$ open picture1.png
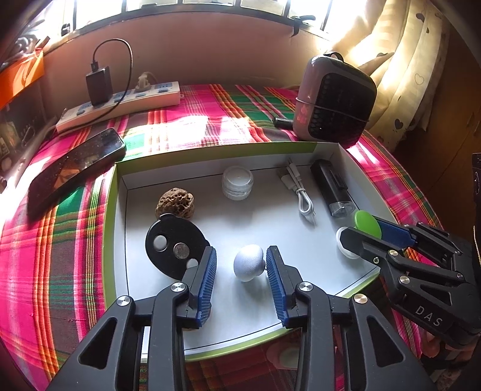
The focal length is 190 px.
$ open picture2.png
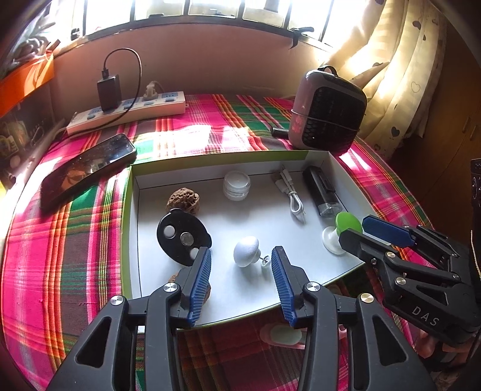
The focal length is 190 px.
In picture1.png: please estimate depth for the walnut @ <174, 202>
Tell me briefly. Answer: I'd estimate 12.1 cm.
